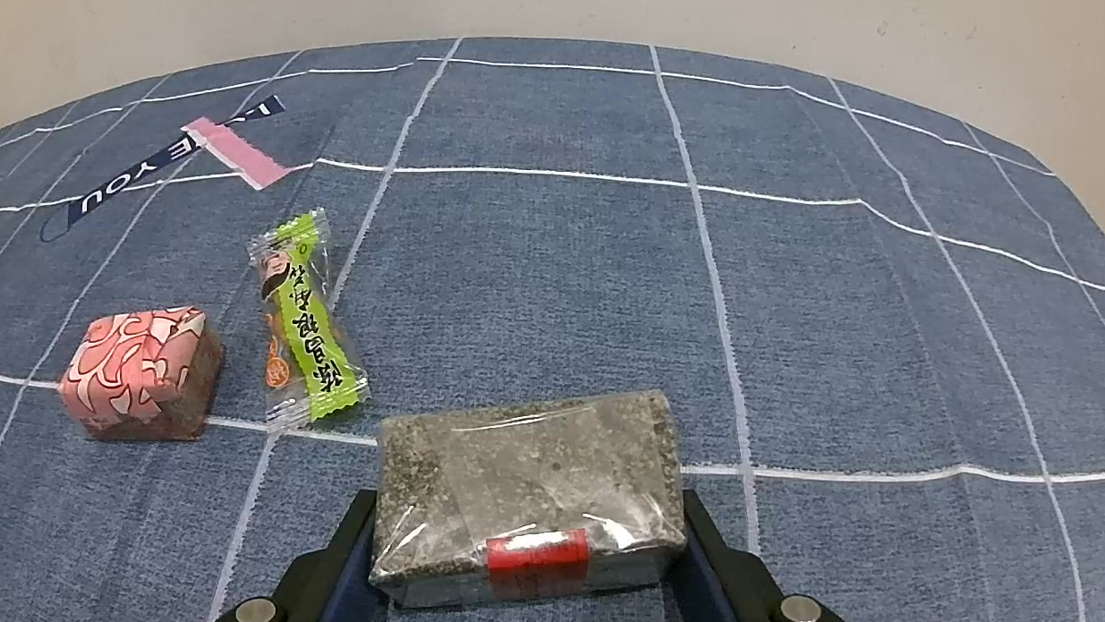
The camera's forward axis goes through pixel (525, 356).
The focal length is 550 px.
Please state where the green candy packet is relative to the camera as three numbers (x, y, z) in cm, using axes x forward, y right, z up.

[14.0, -5.6, -0.3]

